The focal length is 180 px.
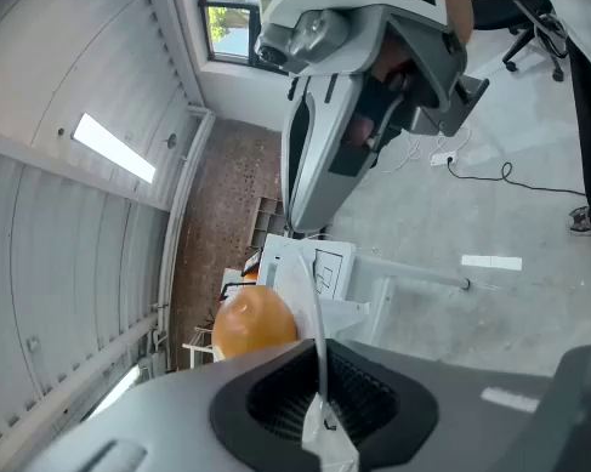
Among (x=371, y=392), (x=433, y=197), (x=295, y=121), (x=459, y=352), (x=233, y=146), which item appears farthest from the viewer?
(x=233, y=146)

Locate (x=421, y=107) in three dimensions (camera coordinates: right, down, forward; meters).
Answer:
(0.068, -0.076, 0.080)

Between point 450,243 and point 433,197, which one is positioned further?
point 433,197

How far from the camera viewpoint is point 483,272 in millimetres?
627

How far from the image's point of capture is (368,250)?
5.770ft

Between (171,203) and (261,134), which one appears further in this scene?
(261,134)

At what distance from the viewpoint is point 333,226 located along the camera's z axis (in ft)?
9.42

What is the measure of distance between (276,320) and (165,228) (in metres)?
3.52

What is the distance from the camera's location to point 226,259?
304.6 centimetres

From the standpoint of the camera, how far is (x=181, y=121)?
2.52 m

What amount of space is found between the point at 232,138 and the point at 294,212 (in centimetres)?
370.0

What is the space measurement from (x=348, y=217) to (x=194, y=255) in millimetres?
2535

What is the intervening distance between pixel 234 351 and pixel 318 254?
783mm

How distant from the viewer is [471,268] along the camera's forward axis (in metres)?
0.70

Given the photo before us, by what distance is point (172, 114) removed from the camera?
7.501 ft

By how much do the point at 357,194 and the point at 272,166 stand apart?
1.71m

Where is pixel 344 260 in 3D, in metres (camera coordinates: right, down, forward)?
(0.157, 0.078, 0.578)

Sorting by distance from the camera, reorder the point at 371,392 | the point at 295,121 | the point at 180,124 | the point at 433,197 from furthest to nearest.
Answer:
the point at 180,124 → the point at 433,197 → the point at 295,121 → the point at 371,392

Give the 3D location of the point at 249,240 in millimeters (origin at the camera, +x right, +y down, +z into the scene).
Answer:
(-763, 74, 3036)

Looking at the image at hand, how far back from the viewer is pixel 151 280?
8.656 ft

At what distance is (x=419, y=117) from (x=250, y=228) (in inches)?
124.41

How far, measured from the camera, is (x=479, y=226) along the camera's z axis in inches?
27.51
